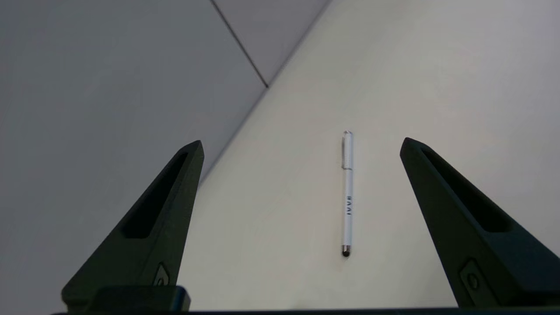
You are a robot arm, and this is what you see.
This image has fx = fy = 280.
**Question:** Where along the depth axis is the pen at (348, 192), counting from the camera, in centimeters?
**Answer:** around 31.8 cm

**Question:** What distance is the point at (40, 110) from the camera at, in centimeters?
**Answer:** around 22.6 cm

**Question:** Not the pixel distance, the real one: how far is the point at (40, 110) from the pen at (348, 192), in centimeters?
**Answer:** around 29.5 cm

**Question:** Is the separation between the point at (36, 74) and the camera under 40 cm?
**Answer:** yes

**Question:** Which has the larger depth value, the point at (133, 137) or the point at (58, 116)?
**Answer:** the point at (133, 137)

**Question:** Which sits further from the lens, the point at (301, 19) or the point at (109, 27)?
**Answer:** the point at (301, 19)

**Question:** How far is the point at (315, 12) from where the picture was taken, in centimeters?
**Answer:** around 44.3 cm

